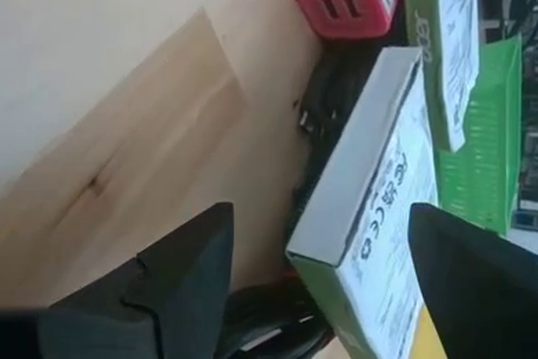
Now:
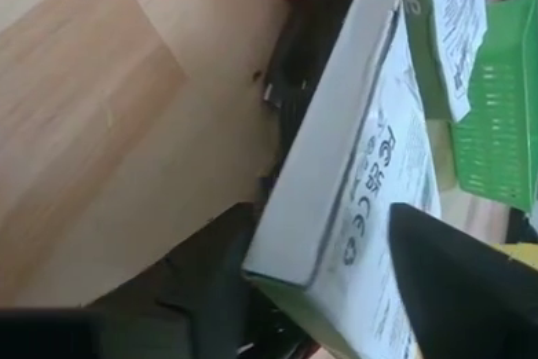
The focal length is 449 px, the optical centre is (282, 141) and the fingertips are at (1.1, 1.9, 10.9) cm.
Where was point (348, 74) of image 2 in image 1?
[375, 110]
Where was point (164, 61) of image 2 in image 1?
[234, 91]
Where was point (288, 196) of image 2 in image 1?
[322, 199]
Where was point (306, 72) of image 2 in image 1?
[336, 104]
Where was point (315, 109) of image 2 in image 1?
[347, 136]
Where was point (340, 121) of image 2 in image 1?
[367, 147]
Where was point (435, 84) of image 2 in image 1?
[437, 120]
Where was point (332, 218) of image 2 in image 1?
[357, 218]
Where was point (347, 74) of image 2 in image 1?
[374, 110]
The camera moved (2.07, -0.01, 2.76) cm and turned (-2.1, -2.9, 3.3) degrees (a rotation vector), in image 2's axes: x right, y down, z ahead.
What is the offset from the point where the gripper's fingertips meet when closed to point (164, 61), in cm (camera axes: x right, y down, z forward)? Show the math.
Match in image 1: (234, 91)
Lens distortion: small
Without the rotation = (234, 91) rotated by (2.1, 2.9, -3.3) degrees = (253, 77)
Parallax in x = 253 - 164 = 89 px
Pixels from centre = 253 - 282 = -29 px
Depth = (focal length · move right - pixels from centre · move ahead) / parallax = (449 · 2.07 - (-29) · 2.76) / 89 = (929.43 - (-80.04)) / 89 = 1009.47 / 89 = 11.3 cm
Right of the camera = (x - centre x) · depth / focal length = (164 - 282) · 11.3 / 449 = -3.0 cm
Down from the camera = (y - centre y) · depth / focal length = (61 - 141) · 11.3 / 449 = -2.0 cm
Offset = (right, down, depth) - fingertips = (-3.0, -2.0, 11.3) - (1.1, 1.9, 10.9) = (-4.1, -3.9, 0.4) cm
Would closing now pinch that exact spot? no
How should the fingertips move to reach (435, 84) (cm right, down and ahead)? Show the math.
Match in image 1: (437, 120)
Lens distortion: small
Without the rotation = (437, 120) rotated by (2.1, 2.9, -3.3) degrees = (461, 93)
Parallax in x = 461 - 435 = 26 px
Pixels from centre = 461 - 282 = 179 px
Depth = (focal length · move right - pixels from centre · move ahead) / parallax = (449 · 2.07 - 179 · 2.76) / 26 = (929.43 - 494.04) / 26 = 435.39 / 26 = 16.7 cm
Right of the camera = (x - centre x) · depth / focal length = (435 - 282) · 16.7 / 449 = 5.7 cm
Down from the camera = (y - centre y) · depth / focal length = (84 - 141) · 16.7 / 449 = -2.1 cm
Offset = (right, down, depth) - fingertips = (5.7, -2.1, 16.7) - (1.1, 1.9, 10.9) = (4.6, -4.0, 5.8) cm
Would closing now pinch that exact spot? no
